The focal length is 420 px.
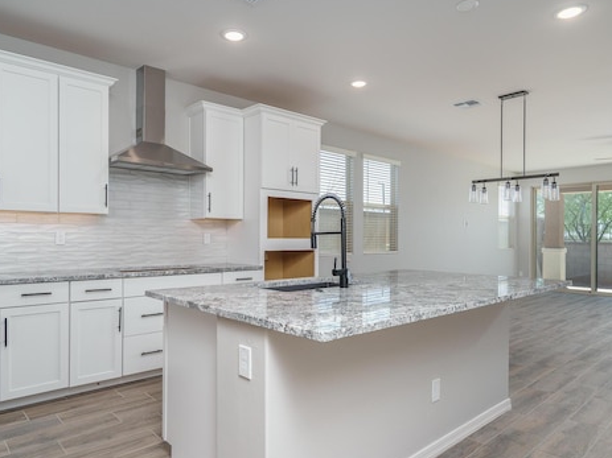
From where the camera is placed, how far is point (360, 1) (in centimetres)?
276

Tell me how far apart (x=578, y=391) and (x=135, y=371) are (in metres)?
3.51

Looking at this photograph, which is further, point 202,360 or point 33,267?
point 33,267

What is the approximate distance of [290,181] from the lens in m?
4.34

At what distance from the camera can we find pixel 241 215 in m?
4.24

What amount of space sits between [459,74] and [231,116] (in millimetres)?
2180

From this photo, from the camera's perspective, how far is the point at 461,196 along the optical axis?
7989 millimetres

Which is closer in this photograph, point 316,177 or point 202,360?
point 202,360

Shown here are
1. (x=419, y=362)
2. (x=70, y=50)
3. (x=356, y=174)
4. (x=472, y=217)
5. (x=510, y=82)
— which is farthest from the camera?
(x=472, y=217)

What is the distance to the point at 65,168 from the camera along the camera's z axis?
10.4 ft

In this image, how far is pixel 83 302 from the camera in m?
3.01

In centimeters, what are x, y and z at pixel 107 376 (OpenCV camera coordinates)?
(-152, 114, 314)

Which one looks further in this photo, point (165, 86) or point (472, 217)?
point (472, 217)

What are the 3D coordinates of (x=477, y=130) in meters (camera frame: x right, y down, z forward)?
(2.40, -1.38, 6.03)

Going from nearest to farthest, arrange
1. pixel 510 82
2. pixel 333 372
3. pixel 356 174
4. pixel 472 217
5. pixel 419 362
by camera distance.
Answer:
pixel 333 372 < pixel 419 362 < pixel 510 82 < pixel 356 174 < pixel 472 217

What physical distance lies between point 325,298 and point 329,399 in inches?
17.3

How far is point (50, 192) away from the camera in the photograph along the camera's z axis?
3.09 meters

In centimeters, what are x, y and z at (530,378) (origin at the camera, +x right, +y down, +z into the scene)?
(192, 128, 364)

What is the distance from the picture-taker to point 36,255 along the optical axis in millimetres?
3224

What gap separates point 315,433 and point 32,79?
10.1 feet

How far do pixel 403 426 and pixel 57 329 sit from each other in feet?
7.85

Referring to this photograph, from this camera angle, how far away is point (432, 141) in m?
6.73

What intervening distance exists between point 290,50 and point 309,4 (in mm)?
690
